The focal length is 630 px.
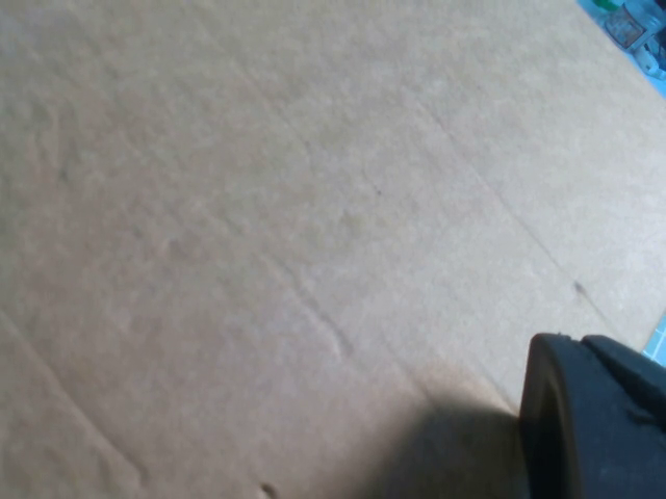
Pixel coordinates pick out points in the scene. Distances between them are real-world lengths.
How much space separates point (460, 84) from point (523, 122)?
0.029m

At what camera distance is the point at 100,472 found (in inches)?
4.94

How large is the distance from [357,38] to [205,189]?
0.305 ft

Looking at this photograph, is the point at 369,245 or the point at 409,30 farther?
the point at 409,30

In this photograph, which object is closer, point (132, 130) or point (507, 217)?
point (132, 130)

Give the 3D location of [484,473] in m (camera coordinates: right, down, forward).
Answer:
(0.041, 0.057, 0.166)

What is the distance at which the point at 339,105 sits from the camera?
0.673ft

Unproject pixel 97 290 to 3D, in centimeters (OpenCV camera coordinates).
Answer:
(-5.1, 0.7, 14.2)

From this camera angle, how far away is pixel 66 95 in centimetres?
16.1

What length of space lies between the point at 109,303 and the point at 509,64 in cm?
19.3

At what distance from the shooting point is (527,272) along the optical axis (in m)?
0.207

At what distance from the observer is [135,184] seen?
0.520 feet

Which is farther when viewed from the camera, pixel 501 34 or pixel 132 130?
pixel 501 34

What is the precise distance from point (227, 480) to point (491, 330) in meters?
0.093

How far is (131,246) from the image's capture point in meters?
0.150

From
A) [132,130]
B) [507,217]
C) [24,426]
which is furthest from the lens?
[507,217]

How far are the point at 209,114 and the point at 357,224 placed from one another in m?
0.053

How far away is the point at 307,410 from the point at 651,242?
0.165 m

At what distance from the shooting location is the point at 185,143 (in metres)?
0.171

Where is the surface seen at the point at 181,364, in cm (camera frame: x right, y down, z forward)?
(-3.3, 2.4, 14.3)

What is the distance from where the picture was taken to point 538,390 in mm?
112

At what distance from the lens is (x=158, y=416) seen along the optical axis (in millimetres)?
135

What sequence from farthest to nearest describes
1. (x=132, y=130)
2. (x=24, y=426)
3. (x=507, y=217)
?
(x=507, y=217) → (x=132, y=130) → (x=24, y=426)
